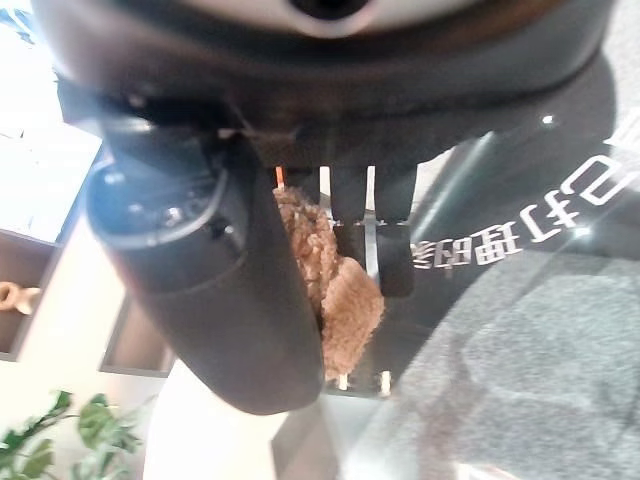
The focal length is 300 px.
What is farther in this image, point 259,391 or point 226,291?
point 259,391

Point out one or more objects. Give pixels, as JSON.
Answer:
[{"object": "cloth", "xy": [334, 294]}]

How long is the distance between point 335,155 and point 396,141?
0.013 meters

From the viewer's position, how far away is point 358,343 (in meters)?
0.095

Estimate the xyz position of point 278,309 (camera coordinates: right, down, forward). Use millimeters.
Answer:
(-9, 14, 70)

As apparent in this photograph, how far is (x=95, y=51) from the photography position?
0.043 m

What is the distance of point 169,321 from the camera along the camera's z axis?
0.209 ft

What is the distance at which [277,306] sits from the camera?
70mm

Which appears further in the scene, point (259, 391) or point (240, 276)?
point (259, 391)

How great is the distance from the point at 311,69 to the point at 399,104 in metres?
0.017

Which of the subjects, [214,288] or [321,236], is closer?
[214,288]

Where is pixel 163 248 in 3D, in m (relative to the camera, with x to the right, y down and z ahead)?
(-0.027, 0.000, 0.053)

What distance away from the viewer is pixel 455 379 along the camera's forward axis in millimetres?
195

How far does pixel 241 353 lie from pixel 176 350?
1.5 centimetres

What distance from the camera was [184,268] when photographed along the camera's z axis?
0.184ft

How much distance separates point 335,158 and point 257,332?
4.4 centimetres

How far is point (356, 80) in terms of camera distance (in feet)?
0.156

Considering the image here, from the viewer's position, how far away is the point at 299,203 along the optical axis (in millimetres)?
99
